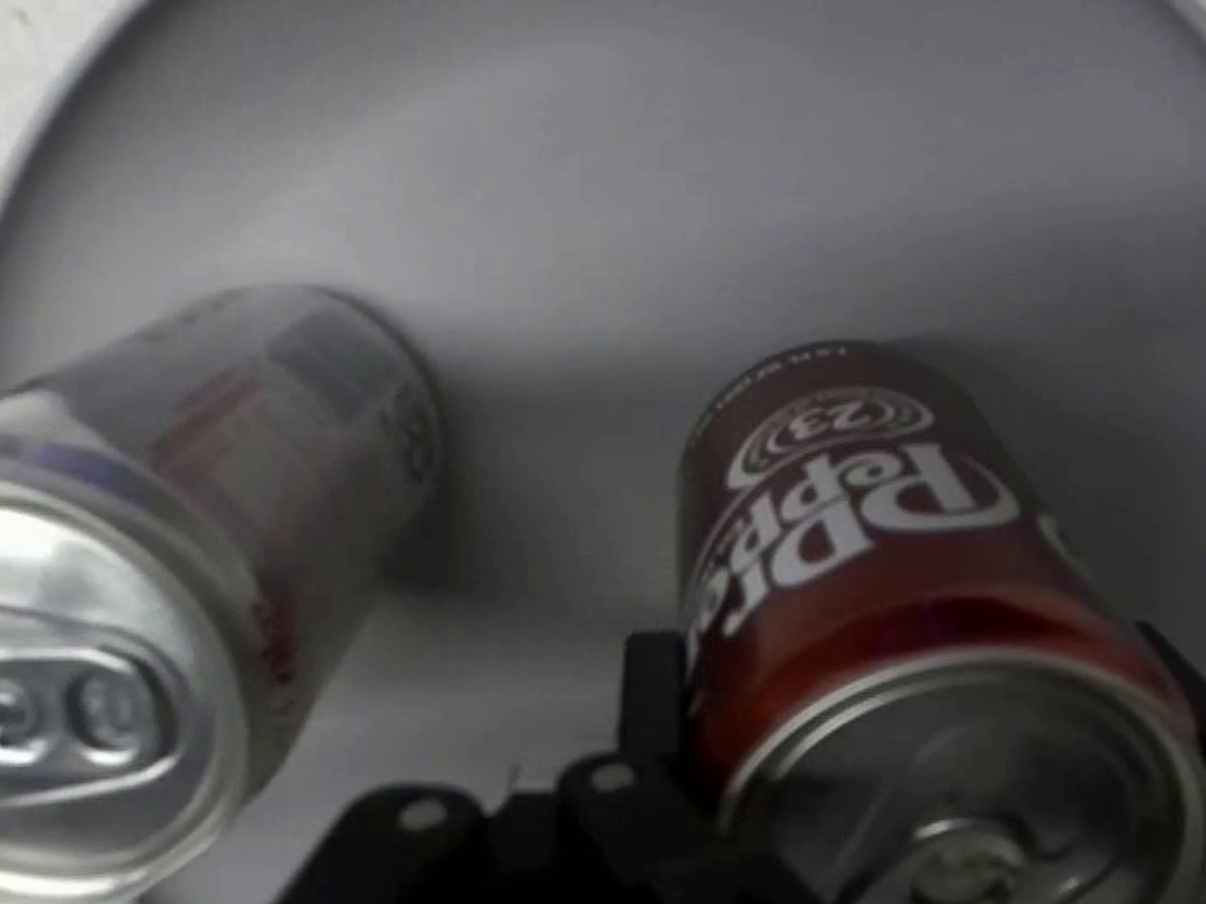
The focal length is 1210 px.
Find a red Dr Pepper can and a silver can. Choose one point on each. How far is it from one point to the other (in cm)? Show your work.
Red Dr Pepper can: at (942, 731), depth ≈ 12.6 cm
Silver can: at (60, 610), depth ≈ 12.7 cm
Difference across the image ≈ 9.4 cm
Depth difference = 12.7 - 12.6 = 0.1 cm
Straight-line distance = sqrt(difference across the image^2 + depth difference^2) = sqrt(9.4^2 + 0.1^2) = 9.4 cm
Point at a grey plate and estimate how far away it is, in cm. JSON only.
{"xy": [633, 180], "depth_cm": 21.1}
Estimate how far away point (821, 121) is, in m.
0.208
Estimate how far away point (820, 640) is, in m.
0.130
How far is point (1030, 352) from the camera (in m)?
0.226
